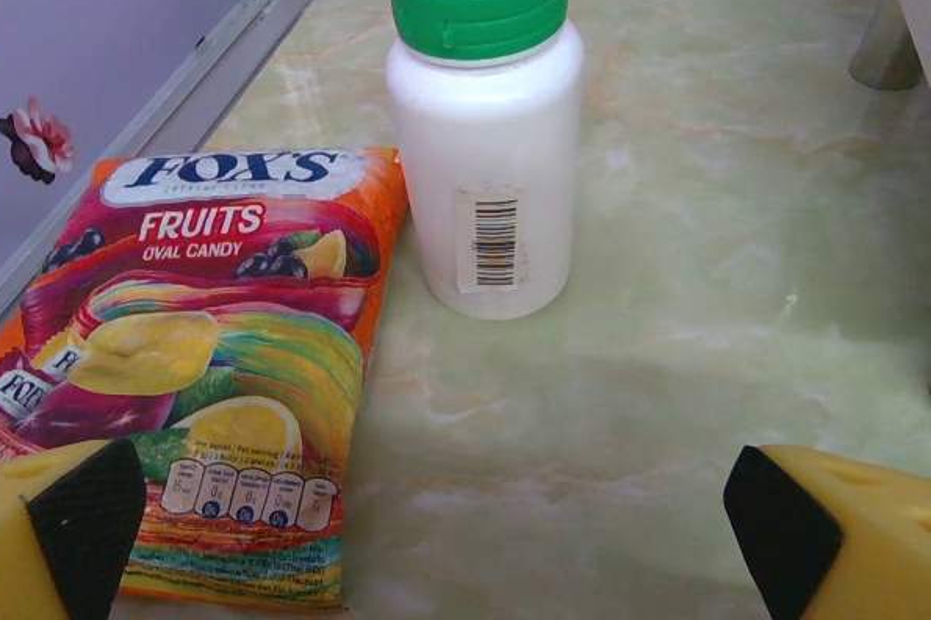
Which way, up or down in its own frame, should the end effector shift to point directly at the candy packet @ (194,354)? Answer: down
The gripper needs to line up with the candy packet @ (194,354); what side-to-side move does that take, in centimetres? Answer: 6.6 cm to the left
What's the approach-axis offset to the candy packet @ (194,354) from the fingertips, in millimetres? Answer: 59 mm
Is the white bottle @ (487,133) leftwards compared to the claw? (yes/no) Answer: no
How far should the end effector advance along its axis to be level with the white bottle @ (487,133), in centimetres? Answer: 6.7 cm
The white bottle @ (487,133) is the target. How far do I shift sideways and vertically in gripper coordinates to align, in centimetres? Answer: 1.1 cm to the right; 2.6 cm up
